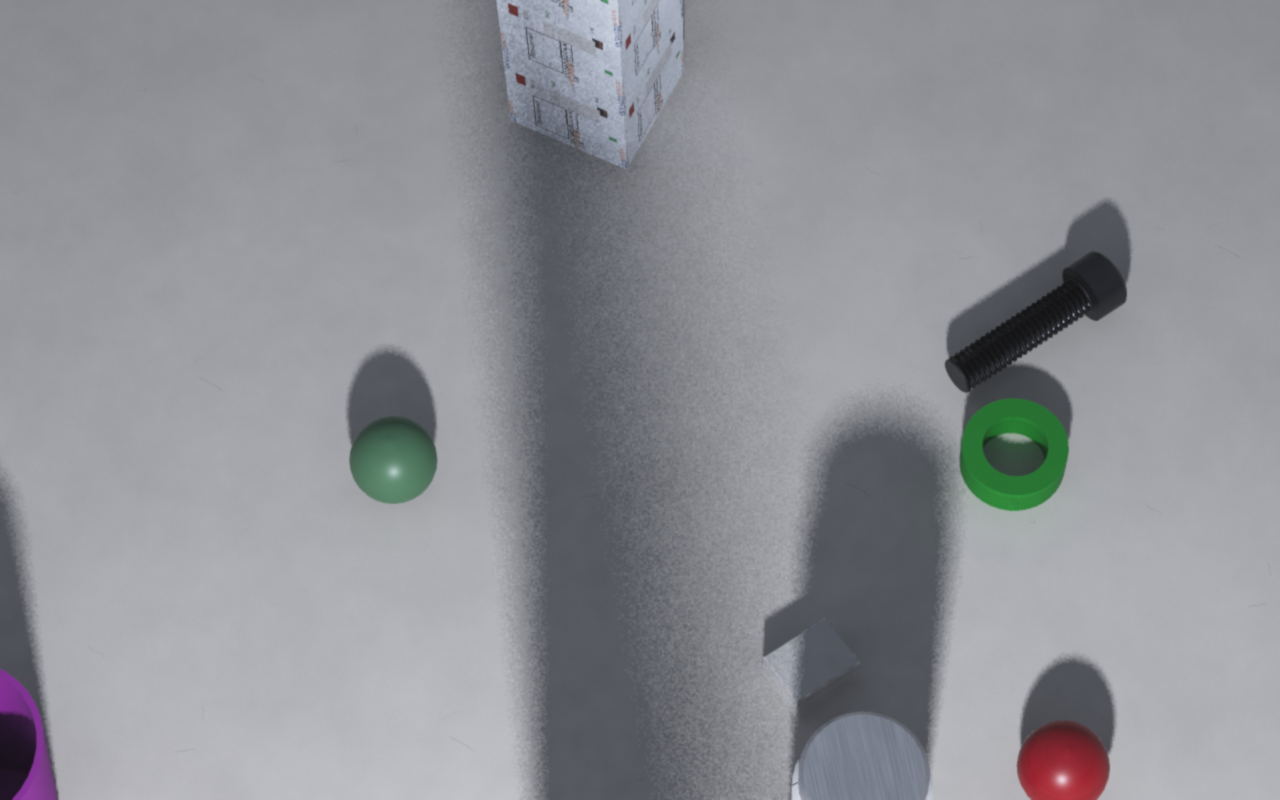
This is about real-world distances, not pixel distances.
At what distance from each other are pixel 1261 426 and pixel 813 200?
25.4 centimetres

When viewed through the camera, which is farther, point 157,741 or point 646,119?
point 646,119

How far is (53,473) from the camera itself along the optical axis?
1571mm

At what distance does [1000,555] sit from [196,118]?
0.478 meters

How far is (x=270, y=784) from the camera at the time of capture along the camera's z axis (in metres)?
1.498

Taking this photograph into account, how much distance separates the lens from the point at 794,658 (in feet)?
4.908

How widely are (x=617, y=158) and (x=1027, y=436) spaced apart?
256 mm

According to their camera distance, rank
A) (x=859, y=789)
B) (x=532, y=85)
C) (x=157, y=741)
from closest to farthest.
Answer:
1. (x=859, y=789)
2. (x=157, y=741)
3. (x=532, y=85)

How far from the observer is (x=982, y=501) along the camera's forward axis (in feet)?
5.093

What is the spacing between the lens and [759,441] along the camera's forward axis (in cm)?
157.0

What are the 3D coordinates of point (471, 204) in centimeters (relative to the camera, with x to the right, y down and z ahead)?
(-8.7, -10.0, 163.2)

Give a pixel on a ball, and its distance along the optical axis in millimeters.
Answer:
(393, 460), 1525 millimeters

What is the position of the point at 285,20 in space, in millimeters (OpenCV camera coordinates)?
(-188, -201, 1684)

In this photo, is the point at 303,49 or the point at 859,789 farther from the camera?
the point at 303,49

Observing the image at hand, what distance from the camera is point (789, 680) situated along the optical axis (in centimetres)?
149.1

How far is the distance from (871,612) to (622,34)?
303 mm

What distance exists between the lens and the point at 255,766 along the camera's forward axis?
4.928 ft

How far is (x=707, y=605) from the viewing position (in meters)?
1.532
